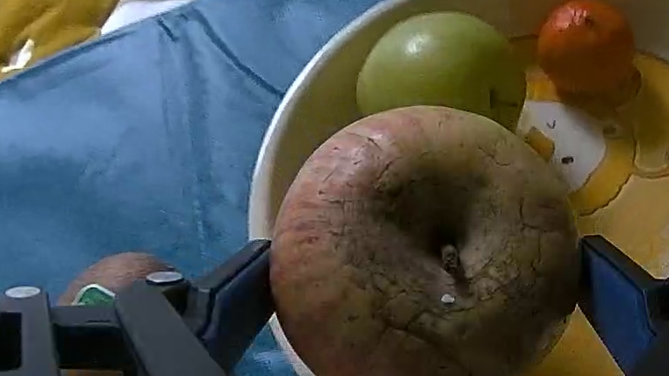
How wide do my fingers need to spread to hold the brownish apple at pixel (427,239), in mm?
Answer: around 63 mm
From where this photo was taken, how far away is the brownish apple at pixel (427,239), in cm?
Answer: around 12.5 cm
